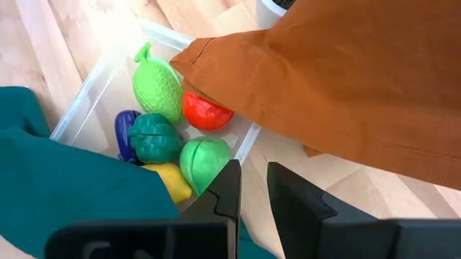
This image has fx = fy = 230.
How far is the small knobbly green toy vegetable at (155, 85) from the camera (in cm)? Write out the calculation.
Actual span ≈ 6.7 cm
Edge pixels: (138, 67), (181, 114)
Apparent span = √((181 - 138)² + (114 - 67)²) = 64 px
Depth = focal length · actual span / apparent span = 230 · 6.7 / 64 = 24.1 cm
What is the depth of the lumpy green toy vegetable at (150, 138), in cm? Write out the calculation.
Actual span ≈ 4.7 cm
Edge pixels: (130, 143), (178, 133)
Apparent span = √((178 - 130)² + (143 - 133)²) = 49 px
Depth = focal length · actual span / apparent span = 230 · 4.7 / 49 = 22.1 cm
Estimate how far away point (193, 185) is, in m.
0.219
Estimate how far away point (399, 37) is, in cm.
10.6
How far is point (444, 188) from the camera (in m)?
0.227
